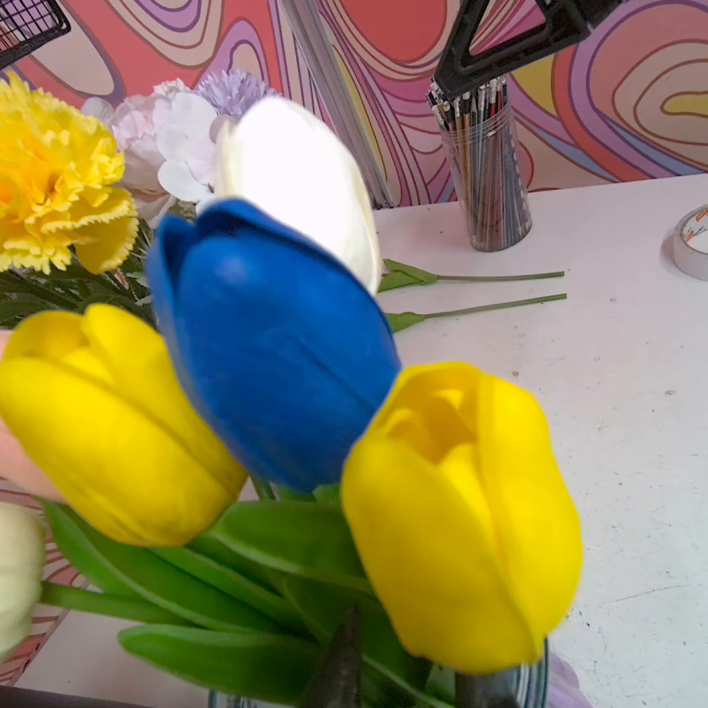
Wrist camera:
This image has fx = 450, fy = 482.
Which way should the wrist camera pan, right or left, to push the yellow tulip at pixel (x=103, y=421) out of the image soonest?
Right.

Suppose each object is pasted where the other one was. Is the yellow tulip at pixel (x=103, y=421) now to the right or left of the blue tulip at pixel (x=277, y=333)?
Right.

